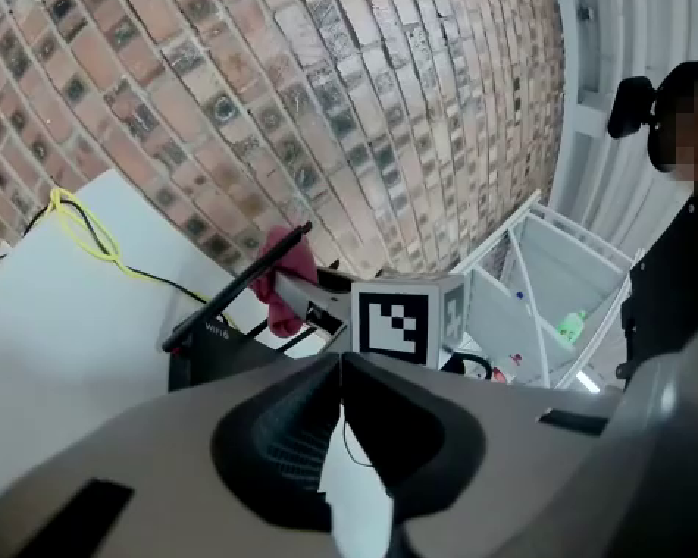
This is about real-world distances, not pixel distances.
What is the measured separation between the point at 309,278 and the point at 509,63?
0.90m

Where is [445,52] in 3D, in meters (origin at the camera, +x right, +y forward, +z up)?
(0.248, 0.344, 0.536)

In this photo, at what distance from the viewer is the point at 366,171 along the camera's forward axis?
1.574 ft

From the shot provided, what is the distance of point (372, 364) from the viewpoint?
95 millimetres

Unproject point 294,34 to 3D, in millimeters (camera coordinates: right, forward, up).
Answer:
(-90, 231, 409)

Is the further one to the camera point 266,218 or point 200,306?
point 266,218

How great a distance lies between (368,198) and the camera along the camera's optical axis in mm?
534

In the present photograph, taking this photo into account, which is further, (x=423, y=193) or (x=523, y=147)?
(x=523, y=147)

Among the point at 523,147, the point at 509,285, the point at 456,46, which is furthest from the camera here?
the point at 509,285

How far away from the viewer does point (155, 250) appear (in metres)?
0.28

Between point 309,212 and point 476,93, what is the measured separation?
0.60 metres

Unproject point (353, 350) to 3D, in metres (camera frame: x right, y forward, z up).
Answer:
(0.004, 0.181, -0.058)

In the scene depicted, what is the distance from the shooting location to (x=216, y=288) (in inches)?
16.05

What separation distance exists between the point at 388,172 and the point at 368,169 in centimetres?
6.4

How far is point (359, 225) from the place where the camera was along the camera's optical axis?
0.58 m

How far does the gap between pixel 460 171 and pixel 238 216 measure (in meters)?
0.67

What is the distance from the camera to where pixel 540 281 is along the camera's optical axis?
1157 millimetres

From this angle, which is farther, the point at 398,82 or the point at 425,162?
the point at 425,162

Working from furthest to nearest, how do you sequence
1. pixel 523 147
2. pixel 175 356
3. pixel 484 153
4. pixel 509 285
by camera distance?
1. pixel 509 285
2. pixel 523 147
3. pixel 484 153
4. pixel 175 356

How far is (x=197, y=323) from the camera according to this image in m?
0.20

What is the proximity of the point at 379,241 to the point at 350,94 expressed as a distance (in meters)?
0.41

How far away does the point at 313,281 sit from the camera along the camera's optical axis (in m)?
0.26

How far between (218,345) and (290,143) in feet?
1.21
